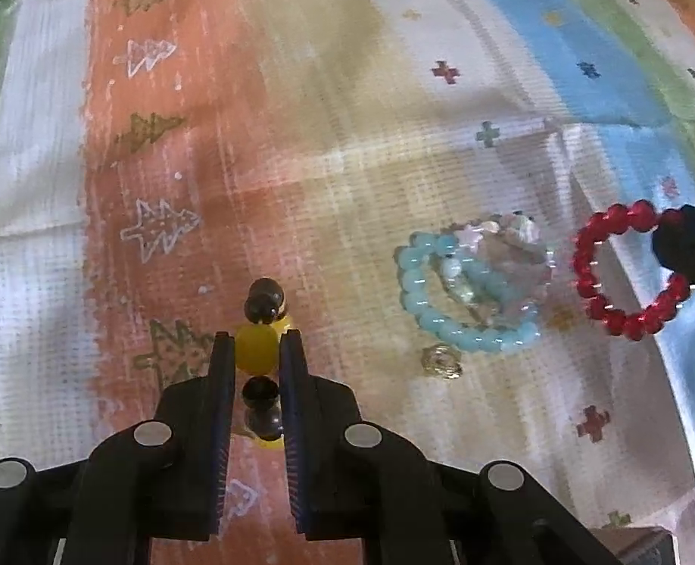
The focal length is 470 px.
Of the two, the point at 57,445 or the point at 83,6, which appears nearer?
the point at 57,445

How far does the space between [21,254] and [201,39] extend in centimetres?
18.1

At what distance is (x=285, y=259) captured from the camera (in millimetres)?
224

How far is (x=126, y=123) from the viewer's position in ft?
0.78

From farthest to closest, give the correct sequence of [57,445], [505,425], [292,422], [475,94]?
[475,94] → [505,425] → [57,445] → [292,422]

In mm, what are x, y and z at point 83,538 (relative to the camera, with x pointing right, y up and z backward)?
(-33, -36, -48)

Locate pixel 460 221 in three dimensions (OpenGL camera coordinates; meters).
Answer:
(0.061, 0.031, -0.242)

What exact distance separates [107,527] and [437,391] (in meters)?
0.18

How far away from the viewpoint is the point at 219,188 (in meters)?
0.23

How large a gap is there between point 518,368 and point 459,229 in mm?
77

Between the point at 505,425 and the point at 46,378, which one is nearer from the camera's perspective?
the point at 46,378

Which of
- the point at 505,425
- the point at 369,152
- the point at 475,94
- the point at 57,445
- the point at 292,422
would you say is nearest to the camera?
the point at 292,422

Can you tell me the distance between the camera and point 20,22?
25.4 cm

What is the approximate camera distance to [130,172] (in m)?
0.23

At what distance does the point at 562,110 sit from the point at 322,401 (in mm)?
283

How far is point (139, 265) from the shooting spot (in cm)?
21.0

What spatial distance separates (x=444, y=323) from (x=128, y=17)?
0.961 feet

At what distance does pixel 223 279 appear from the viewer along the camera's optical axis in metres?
0.22

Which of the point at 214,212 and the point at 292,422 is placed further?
the point at 214,212

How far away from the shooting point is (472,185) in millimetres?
249

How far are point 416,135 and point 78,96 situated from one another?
0.21 meters

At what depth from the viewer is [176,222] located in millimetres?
222

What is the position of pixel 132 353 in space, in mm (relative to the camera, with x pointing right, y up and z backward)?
(-96, -34, -194)
